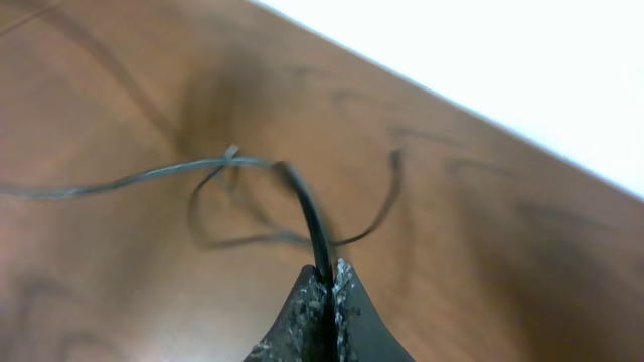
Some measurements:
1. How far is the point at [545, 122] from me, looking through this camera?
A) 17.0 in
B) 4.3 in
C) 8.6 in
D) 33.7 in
A
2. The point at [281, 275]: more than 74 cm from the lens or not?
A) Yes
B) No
B
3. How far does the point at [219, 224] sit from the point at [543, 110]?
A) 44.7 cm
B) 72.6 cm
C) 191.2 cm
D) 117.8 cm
A
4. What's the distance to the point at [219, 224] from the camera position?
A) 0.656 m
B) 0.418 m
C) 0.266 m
B
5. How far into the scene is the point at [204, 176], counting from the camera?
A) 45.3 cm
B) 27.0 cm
A
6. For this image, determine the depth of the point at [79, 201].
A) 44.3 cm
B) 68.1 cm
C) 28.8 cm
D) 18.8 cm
A
